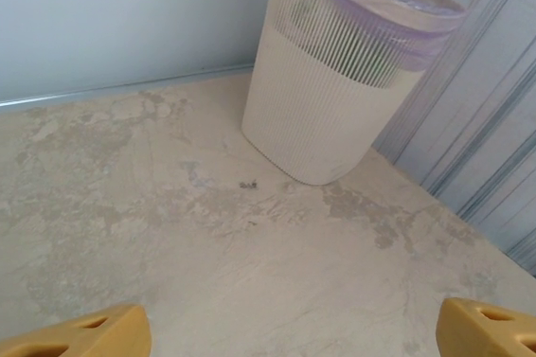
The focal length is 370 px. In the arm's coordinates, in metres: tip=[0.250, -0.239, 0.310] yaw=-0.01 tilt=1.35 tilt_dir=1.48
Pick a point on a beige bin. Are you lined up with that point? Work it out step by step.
Beige bin: at (346, 49)
Where the gripper would land, going straight down: below the picture
Offset right in the picture ~ 0.087 m
Offset up in the picture ~ 0.389 m
Picture right, in the arm's axes = (cos(yaw), sin(yaw)) = (cos(-0.01), sin(-0.01)) = (1.000, -0.010)
Picture up, in the arm's axes = (-sin(yaw), cos(yaw)) = (0.010, 1.000)
Move = offset right * picture right + offset up * picture up = 0.087 * (1.000, -0.010) + 0.389 * (0.010, 1.000) = (0.091, 0.388) m
New position = tip + move = (0.250, -0.239) + (0.091, 0.388) = (0.341, 0.149) m
Distance to move = sqrt(0.091**2 + 0.388**2) = 0.399 m
Lined up (within 0.02 m)? 0.399 >= 0.02, so no
